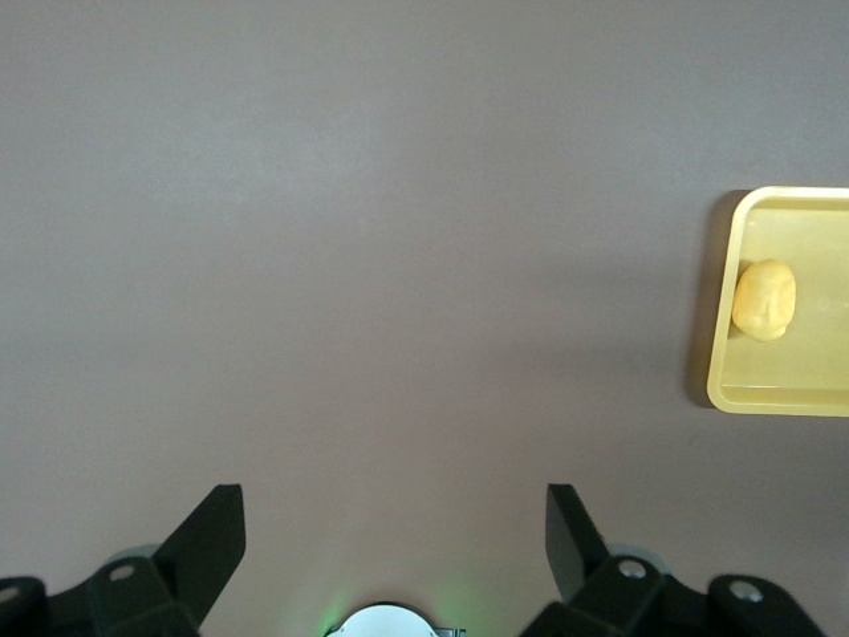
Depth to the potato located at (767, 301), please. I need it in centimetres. The depth is 55.2 centimetres.
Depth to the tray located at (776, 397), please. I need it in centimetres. The depth is 61.5 centimetres.
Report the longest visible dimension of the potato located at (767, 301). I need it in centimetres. I'd say 9.2 centimetres.
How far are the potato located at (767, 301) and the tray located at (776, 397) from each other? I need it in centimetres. 14.0 centimetres
